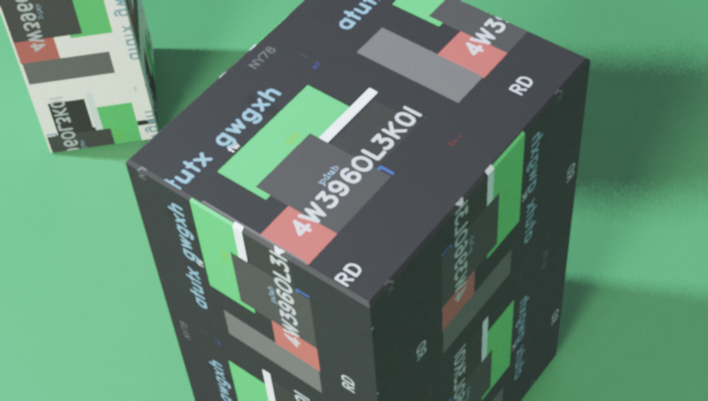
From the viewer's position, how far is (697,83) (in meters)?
0.454

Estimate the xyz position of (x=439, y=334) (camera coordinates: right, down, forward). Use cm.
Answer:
(1.9, 3.0, 29.4)

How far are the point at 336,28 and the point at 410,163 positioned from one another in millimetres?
45

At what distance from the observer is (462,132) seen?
28.0 centimetres

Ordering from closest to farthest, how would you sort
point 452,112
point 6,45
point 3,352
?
point 452,112 → point 3,352 → point 6,45

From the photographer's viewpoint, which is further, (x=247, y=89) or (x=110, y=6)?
(x=110, y=6)

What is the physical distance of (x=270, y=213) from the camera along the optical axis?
0.883 ft

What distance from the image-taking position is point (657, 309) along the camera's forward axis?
396mm

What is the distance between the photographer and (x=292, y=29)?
11.93 inches

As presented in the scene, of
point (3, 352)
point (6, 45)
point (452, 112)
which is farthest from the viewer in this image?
point (6, 45)

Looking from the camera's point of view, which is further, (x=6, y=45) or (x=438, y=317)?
(x=6, y=45)

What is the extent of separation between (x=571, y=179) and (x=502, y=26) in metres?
0.045

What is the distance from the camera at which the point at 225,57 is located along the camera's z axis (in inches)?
18.71

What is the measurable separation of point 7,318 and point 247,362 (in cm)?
12.5

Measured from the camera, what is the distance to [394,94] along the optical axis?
0.946 feet

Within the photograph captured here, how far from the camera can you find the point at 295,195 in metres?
0.272

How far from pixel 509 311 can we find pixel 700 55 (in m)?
0.176

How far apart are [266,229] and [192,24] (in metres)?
0.236

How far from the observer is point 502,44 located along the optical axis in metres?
0.296

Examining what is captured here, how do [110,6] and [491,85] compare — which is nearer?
[491,85]

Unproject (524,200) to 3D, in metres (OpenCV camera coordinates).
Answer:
(0.039, 0.000, 0.300)

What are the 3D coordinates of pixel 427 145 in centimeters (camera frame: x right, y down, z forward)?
(1.6, -1.2, 27.8)

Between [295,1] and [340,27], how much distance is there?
0.194 metres
